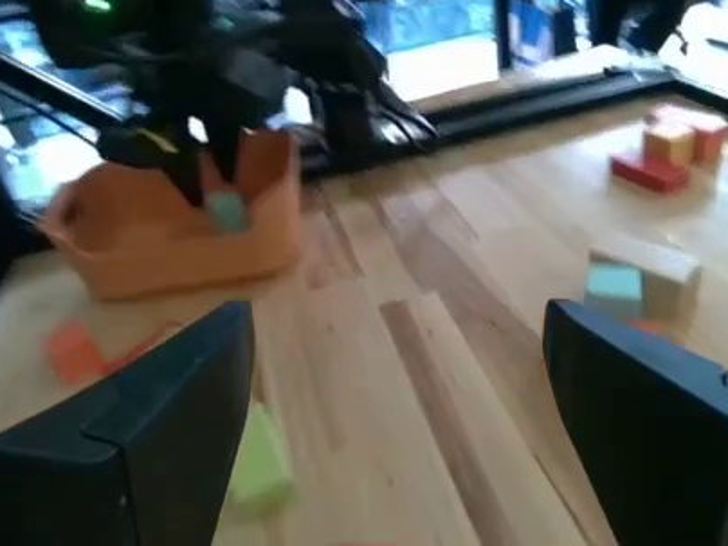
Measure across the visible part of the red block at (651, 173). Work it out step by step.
True size ≈ 6.3 cm
Endpoints: (612, 161), (686, 184)
Size in the image = √((686 − 612)² + (184 − 161)²) = 77 px
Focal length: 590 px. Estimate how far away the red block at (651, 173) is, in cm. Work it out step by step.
Depth = focal length × true size / size in the image = 590 × 6.3 / 77 = 48.3 cm
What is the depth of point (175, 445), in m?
0.071
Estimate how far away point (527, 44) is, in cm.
261.8
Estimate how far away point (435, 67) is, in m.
3.285
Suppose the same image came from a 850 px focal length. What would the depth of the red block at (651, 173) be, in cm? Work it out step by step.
Depth = focal length × true size / size in the image = 850 × 6.3 / 77 = 69.5 cm
